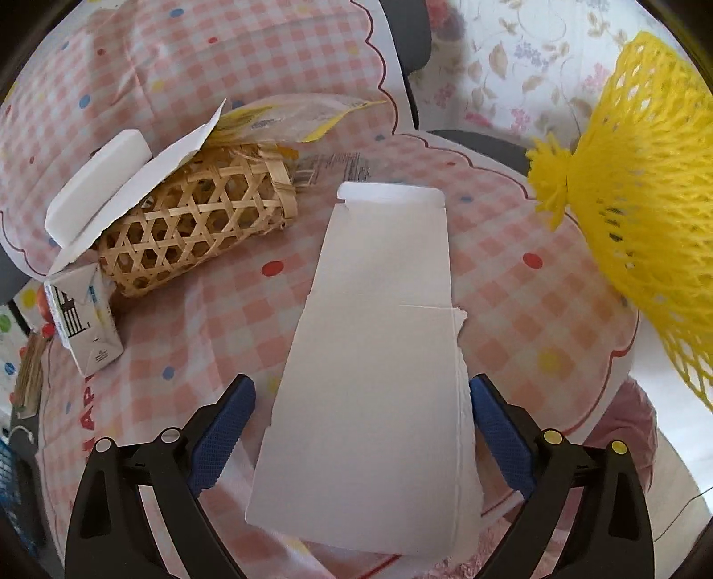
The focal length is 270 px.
Between the spot at [346, 419] and the spot at [180, 121], how much farther out is the latter? (Unit: mm) A rough figure will do. Digits only.
88
Is it the case that the spot at [410, 385] lies farther from the camera than the spot at [436, 74]? True or false?
False
Does the spot at [523, 324] sit beyond the 180 mm mark from the camera? True or false?
False
Along the viewing direction, how far away is the spot at [193, 385]? (Unit: mm) A rough figure will do. Digits only.
123
